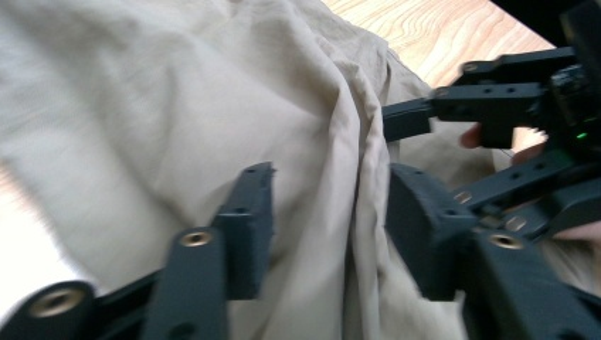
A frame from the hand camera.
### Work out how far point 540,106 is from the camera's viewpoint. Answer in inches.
5.9 in

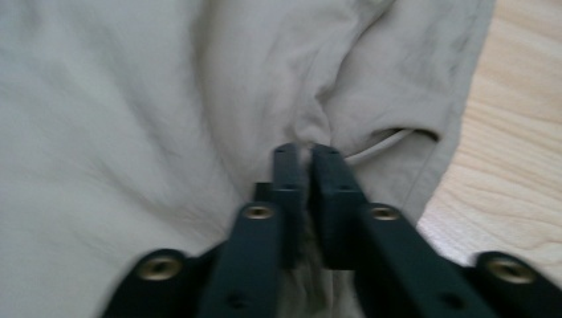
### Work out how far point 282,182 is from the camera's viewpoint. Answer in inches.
3.2 in

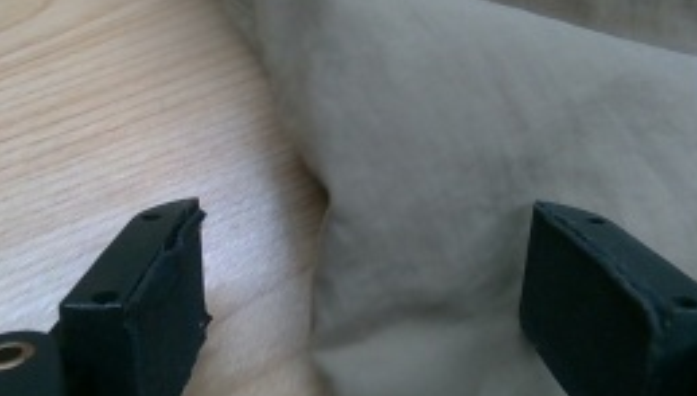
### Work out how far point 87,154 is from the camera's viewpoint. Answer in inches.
4.8 in

